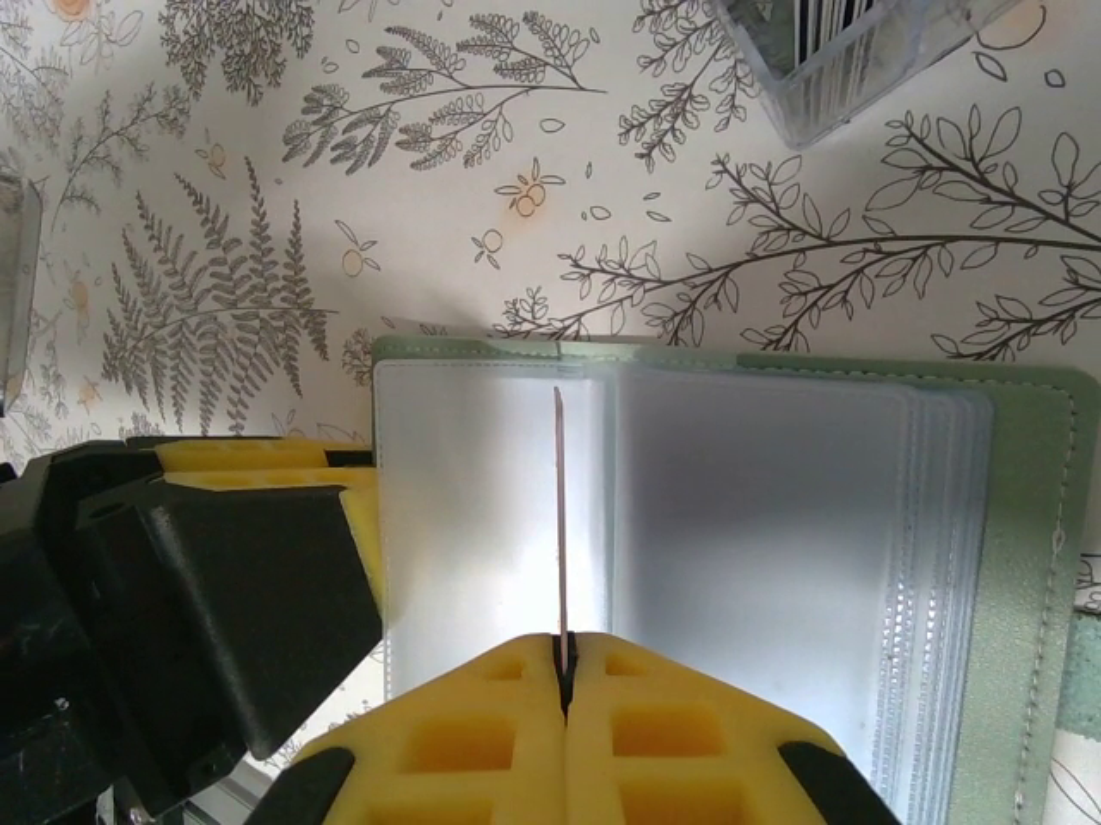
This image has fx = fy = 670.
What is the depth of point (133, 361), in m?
0.278
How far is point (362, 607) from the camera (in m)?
0.151
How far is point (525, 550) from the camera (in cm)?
14.7
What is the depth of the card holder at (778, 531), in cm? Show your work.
Physical span ≈ 12.0 cm
Edges: (384, 553), (968, 609)
Apparent span = √((968 − 384)² + (609 − 553)²) = 587 px
Distance from the camera = focal length × physical span ÷ apparent span = 670 × 12.0 ÷ 587 = 13.7 cm
